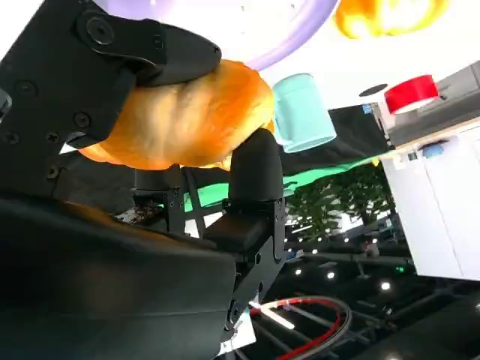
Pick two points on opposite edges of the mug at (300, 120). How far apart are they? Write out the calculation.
True size ≈ 10.7 cm
Opposite edges: (285, 78), (310, 147)
Size in the image = √((310 − 285)² + (147 − 78)²) = 73 px
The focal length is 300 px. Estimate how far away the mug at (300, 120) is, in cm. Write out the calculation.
Distance = focal length × true size / size in the image = 300 × 10.7 / 73 = 44.0 cm
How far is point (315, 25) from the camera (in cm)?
25.1
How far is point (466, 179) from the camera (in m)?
2.009
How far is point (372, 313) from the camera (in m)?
4.359
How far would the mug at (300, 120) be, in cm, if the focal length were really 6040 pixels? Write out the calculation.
Distance = focal length × true size / size in the image = 6040 × 10.7 / 73 = 885.3 cm
